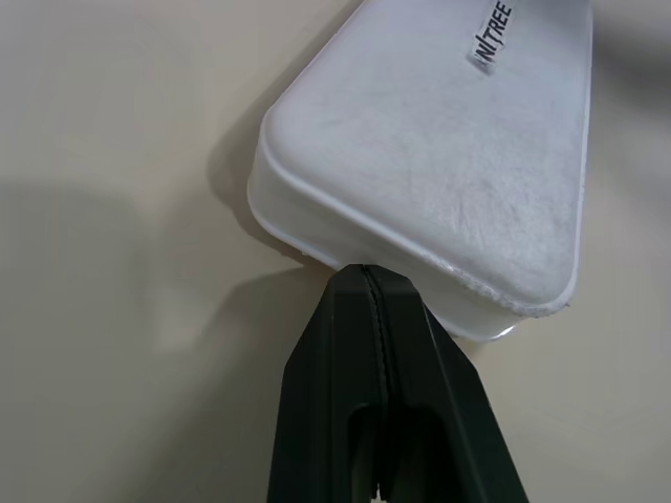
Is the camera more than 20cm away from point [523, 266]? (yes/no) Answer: no
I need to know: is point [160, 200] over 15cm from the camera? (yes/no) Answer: no
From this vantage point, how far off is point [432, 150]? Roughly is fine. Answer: 10cm
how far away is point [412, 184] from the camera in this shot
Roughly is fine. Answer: 9cm
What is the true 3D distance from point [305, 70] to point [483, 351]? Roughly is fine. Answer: 9cm
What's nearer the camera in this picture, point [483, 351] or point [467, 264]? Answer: point [467, 264]
